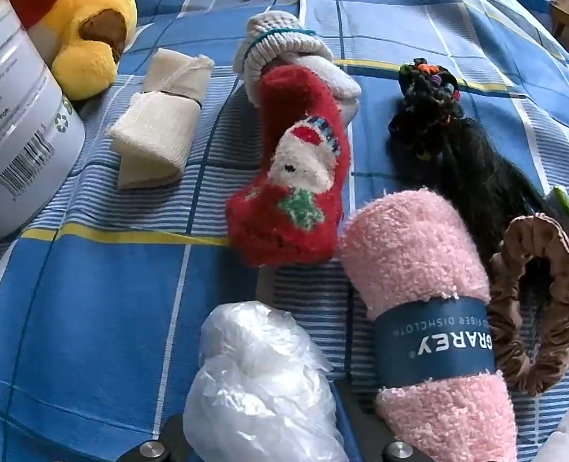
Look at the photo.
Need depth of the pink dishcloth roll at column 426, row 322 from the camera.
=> Roughly 0.094 m from the viewpoint.
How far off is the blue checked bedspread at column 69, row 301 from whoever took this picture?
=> Maybe 0.137 m.
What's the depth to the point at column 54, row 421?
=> About 0.105 m.
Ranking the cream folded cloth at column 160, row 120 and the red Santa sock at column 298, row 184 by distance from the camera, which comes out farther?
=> That would be the cream folded cloth.
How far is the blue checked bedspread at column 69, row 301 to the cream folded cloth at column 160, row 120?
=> Just about 0.107 m.
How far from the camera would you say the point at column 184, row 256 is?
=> It's roughly 0.148 m from the lens.
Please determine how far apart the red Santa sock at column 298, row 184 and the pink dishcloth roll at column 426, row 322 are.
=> Close to 0.062 m.
